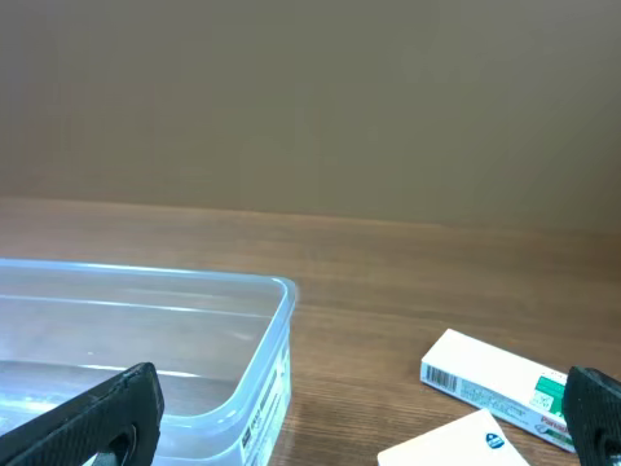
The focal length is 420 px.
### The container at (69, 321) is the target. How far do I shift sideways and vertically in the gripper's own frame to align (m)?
0.244 m to the left, then 0.131 m down

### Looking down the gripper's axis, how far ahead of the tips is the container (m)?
0.197 m

